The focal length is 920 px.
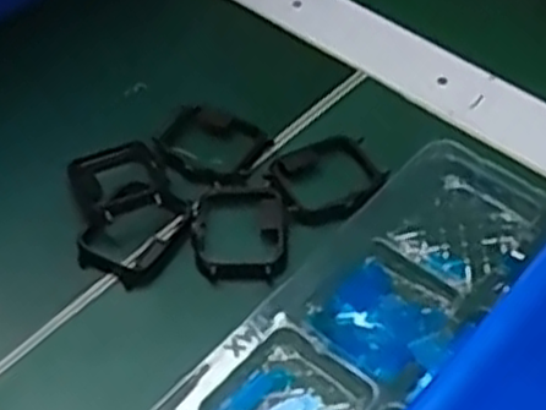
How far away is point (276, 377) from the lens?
0.331 m

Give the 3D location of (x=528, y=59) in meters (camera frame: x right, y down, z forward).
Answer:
(0.376, -0.214, 1.373)

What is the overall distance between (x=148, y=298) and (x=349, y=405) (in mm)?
92

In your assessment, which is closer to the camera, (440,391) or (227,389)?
(440,391)

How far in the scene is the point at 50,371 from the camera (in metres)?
0.338

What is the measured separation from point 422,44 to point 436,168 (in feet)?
0.290

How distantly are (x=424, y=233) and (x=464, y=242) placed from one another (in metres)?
0.017

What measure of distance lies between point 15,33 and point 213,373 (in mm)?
221

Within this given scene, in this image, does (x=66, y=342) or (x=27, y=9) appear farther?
(x=27, y=9)

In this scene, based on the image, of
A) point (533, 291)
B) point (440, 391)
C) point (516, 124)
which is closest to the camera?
point (440, 391)

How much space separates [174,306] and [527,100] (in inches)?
7.65

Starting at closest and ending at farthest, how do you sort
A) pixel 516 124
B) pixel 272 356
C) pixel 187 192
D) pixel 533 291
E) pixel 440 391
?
pixel 440 391, pixel 533 291, pixel 272 356, pixel 187 192, pixel 516 124

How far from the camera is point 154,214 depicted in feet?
1.236

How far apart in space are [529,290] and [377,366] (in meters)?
0.064

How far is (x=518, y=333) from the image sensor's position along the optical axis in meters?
0.293

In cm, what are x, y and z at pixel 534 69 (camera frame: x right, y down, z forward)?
(38.6, -20.0, 137.5)

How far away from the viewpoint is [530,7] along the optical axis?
1.342 meters

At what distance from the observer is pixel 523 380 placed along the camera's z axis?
0.940 feet

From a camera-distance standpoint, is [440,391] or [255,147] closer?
[440,391]

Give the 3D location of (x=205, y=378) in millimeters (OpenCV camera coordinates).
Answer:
(-24, 61, 318)

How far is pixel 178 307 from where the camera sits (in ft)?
1.157

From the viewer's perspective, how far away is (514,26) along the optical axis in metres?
1.356

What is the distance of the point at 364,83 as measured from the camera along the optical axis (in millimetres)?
432
